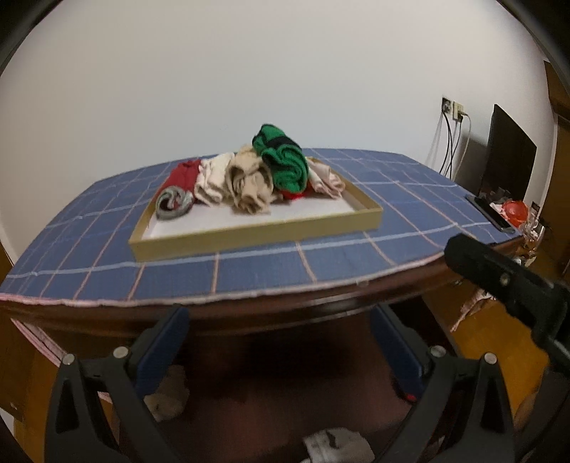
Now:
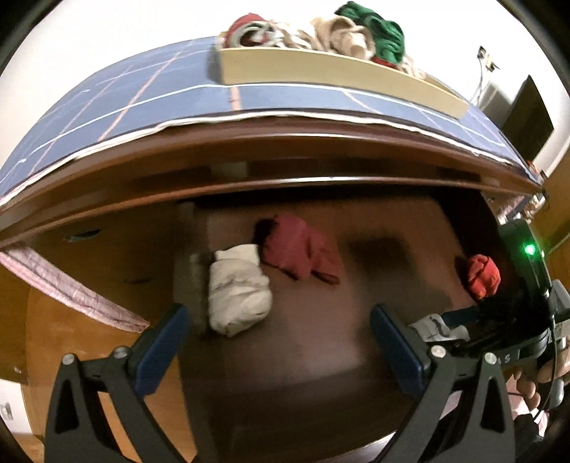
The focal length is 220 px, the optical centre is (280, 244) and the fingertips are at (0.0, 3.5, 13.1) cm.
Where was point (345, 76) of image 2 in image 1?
[223, 244]
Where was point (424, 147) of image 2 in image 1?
[266, 311]
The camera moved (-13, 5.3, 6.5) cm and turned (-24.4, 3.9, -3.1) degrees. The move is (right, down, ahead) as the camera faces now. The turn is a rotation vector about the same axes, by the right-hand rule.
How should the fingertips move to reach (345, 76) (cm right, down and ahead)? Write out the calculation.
Match in image 1: (223, 244)
Lens distortion: too large to triangulate
Estimated depth ≈ 14.2 cm
Right of the camera ≈ 5.6 cm
Down from the camera ≈ -14.5 cm
Offset = (right, down, depth) - fingertips = (5.6, -14.5, 14.2) - (0.0, 3.5, 13.1) = (5.6, -18.0, 1.1) cm
Between the fingers? no
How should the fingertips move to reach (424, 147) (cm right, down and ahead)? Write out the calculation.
Match in image 1: (266, 311)
Lens distortion: too large to triangulate
Estimated depth ≈ 13.0 cm
Right of the camera ≈ 11.2 cm
Down from the camera ≈ -7.5 cm
Offset = (right, down, depth) - fingertips = (11.2, -7.5, 13.0) - (0.0, 3.5, 13.1) = (11.2, -11.0, -0.1) cm
Between the fingers? no
